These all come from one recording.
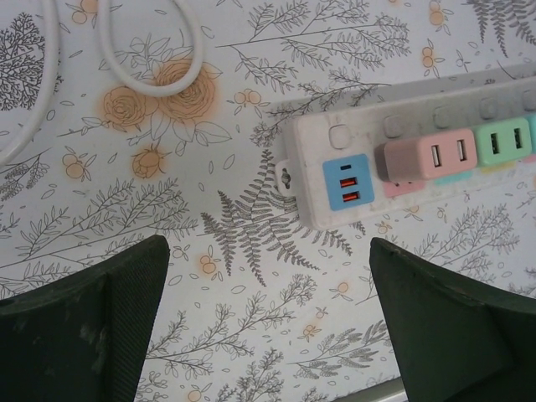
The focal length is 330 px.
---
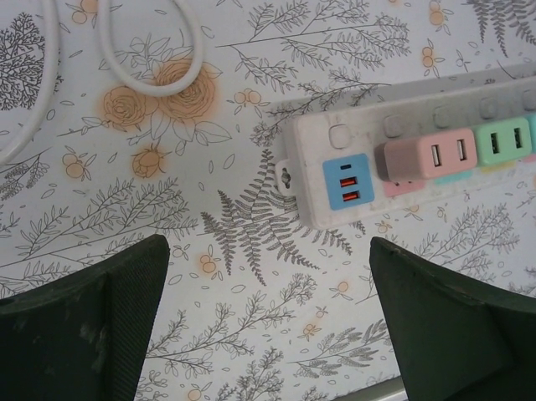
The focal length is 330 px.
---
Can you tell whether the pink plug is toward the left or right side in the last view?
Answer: Right.
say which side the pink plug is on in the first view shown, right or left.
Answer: Right.
